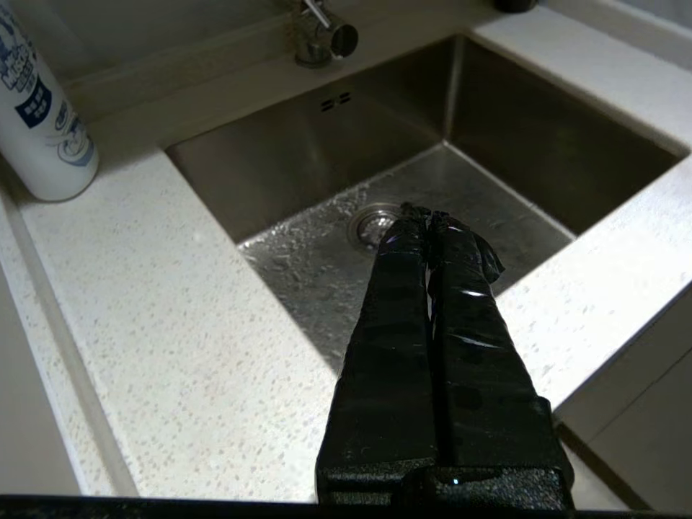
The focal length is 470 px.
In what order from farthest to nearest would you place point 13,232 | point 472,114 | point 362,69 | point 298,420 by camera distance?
point 472,114 > point 362,69 > point 13,232 > point 298,420

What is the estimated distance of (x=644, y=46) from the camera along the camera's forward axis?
0.67m

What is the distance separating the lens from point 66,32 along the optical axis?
56.5 centimetres

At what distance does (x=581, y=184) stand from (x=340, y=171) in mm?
377

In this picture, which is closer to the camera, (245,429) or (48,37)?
(245,429)

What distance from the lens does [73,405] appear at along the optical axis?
34.9 cm

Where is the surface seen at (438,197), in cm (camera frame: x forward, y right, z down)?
(79.5, 16.0, -10.5)

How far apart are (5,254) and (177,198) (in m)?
0.16

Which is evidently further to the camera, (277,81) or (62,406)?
(277,81)

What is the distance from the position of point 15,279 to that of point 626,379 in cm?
92.2

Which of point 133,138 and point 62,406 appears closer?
point 62,406

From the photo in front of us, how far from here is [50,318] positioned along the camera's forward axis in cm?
40.7

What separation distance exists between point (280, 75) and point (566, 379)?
21.39 inches

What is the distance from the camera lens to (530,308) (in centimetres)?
38.8

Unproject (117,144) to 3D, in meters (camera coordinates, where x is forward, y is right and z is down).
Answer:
(0.588, -0.274, -0.139)

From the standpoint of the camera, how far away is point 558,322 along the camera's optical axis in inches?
14.88

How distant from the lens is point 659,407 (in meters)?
0.80

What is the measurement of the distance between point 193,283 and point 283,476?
20.1 centimetres

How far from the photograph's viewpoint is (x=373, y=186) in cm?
81.9

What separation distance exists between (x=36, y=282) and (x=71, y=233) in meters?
0.08

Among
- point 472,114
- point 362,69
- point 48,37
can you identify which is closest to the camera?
point 48,37

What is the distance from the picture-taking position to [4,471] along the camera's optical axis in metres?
0.27

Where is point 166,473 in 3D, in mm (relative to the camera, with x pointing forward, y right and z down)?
(336, -125, 151)
